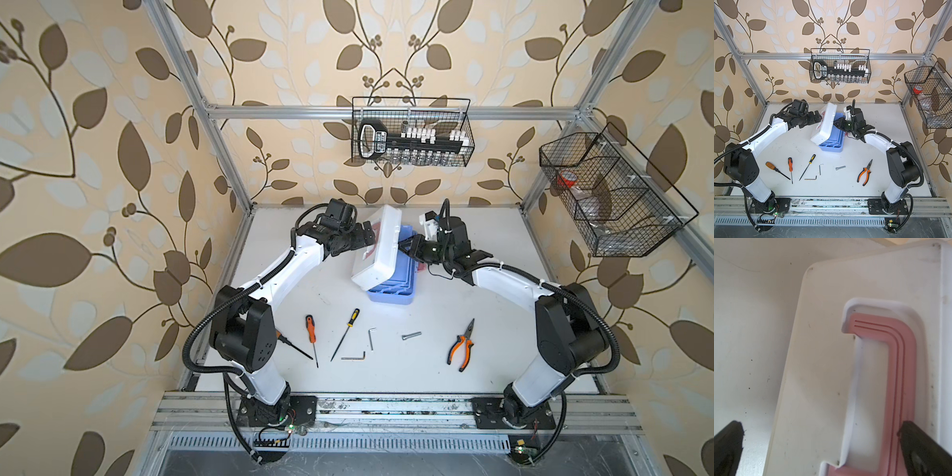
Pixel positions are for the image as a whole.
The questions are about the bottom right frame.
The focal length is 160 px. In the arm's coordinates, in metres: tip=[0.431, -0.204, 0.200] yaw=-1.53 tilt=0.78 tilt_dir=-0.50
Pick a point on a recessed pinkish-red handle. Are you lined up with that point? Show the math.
Recessed pinkish-red handle: at (902, 369)
Spot straight below the gripper: (767, 393)
Offset right in the image ≈ 0.051 m
Offset up in the image ≈ 0.033 m
Image right, in the arm's axes = (cos(yaw), sin(yaw)) = (cos(-1.53), sin(-1.53)) = (0.041, -0.999)
Image up, in the arm's axes = (-sin(yaw), cos(yaw)) = (0.999, 0.041)
Move = offset right · image right + offset up · image up = 0.051 · (0.041, -0.999) + 0.033 · (0.999, 0.041) = (0.035, -0.050) m
Target = tip + move = (0.431, -0.204) + (0.035, -0.050) = (0.466, -0.254) m
Distance to move = √(0.035² + (-0.050)²) = 0.061 m
Lined up (within 0.02 m)? 0.061 ≥ 0.02, so no
